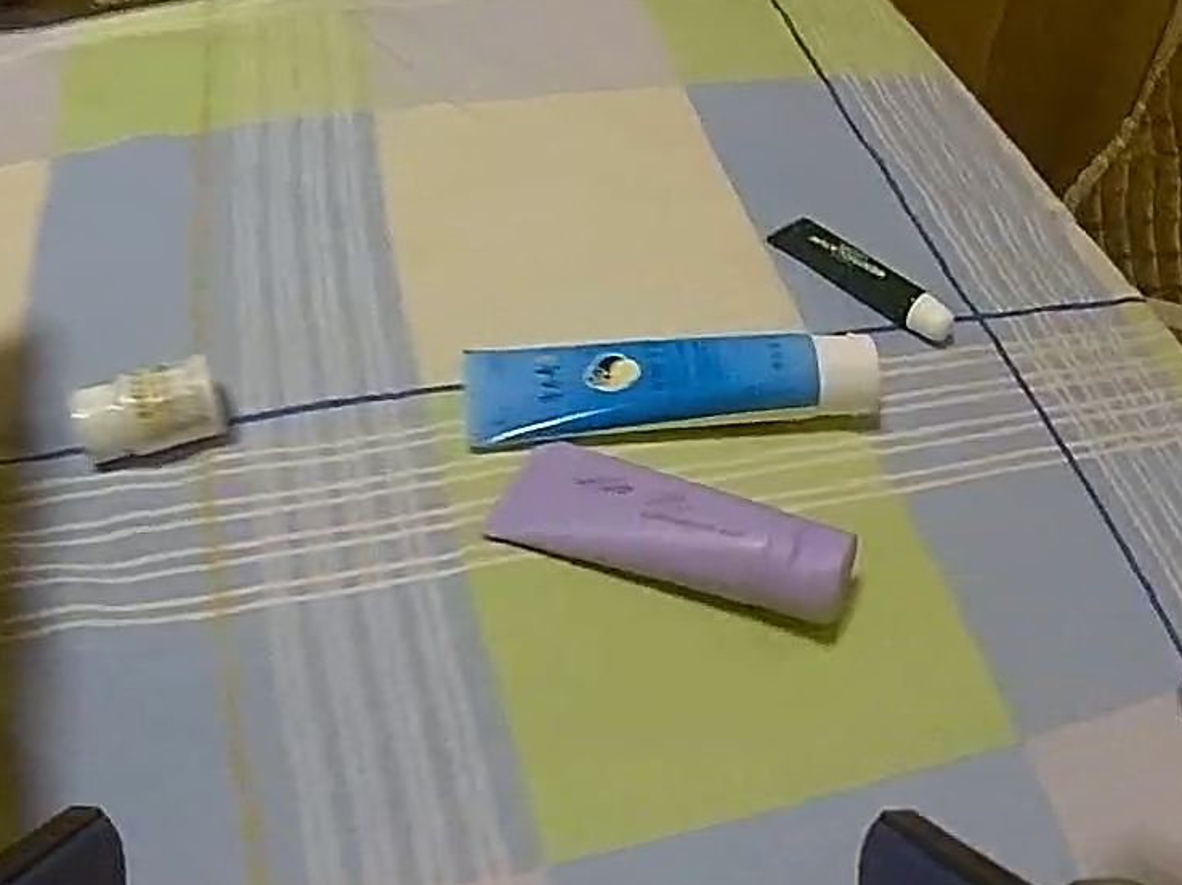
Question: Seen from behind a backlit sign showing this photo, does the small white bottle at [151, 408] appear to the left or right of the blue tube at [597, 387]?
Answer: Right.

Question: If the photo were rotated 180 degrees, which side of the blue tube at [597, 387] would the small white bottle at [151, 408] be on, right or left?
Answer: Right.

